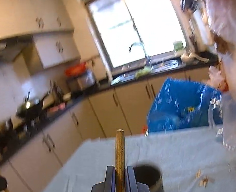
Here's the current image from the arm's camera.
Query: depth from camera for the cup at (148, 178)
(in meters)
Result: 0.28 m
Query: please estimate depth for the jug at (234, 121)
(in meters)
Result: 0.33 m
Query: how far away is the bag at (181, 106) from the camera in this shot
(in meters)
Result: 0.79 m
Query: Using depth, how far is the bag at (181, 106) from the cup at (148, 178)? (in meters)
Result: 0.59 m
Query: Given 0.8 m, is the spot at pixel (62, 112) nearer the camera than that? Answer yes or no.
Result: no
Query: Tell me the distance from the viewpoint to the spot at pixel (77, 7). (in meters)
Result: 2.06 m
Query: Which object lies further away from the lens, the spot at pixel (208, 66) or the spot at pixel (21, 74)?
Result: the spot at pixel (21, 74)
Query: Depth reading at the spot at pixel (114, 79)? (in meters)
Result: 1.99 m
